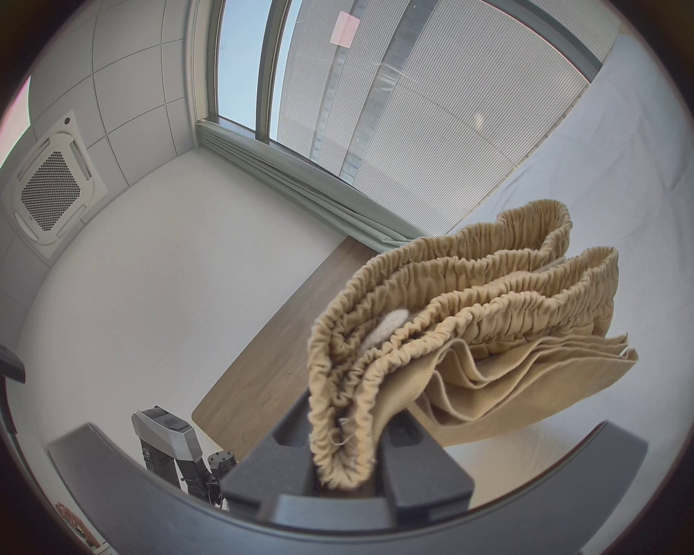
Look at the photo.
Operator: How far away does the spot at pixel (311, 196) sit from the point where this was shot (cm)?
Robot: 121.3
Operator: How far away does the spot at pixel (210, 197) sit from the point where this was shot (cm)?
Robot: 125.6
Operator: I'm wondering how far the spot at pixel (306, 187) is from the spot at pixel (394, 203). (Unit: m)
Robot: 0.615
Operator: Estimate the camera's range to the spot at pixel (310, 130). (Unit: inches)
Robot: 43.3
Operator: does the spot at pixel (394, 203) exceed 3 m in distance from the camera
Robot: No
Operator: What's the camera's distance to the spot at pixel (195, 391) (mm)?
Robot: 673
